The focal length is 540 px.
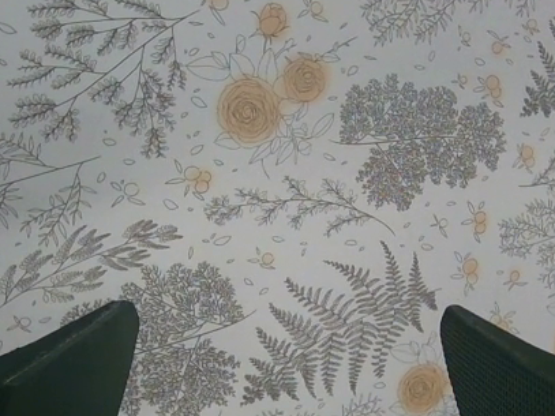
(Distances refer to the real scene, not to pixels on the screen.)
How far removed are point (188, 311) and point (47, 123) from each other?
13.6 cm

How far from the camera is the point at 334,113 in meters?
0.348

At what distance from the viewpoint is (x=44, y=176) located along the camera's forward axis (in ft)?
0.988

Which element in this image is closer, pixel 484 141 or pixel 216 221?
pixel 216 221

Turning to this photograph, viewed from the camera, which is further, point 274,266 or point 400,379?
point 400,379

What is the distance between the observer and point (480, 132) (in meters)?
0.382

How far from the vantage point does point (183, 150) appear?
0.322 metres

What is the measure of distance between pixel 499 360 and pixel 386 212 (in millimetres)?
266

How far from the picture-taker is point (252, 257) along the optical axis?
34.1 cm

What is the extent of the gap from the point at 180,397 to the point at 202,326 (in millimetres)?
48

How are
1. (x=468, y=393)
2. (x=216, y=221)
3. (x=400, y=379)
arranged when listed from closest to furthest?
(x=468, y=393) < (x=216, y=221) < (x=400, y=379)

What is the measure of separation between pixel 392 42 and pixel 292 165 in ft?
0.343

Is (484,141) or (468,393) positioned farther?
(484,141)

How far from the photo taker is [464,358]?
0.125 m

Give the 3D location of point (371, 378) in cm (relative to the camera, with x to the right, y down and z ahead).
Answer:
(6.8, 12.2, 37.4)

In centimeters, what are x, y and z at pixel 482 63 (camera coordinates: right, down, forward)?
(14.3, -10.1, 37.7)

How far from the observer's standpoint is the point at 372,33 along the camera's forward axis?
351 millimetres

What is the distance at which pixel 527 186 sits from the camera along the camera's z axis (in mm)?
398

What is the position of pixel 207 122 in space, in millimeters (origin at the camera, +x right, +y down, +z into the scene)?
(-41, -51, 325)

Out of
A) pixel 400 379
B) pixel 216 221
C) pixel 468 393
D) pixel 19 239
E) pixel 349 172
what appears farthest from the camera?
pixel 400 379

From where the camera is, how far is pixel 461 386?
0.412 ft

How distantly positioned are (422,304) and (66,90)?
27.1cm

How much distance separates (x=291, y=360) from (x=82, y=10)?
0.246 meters
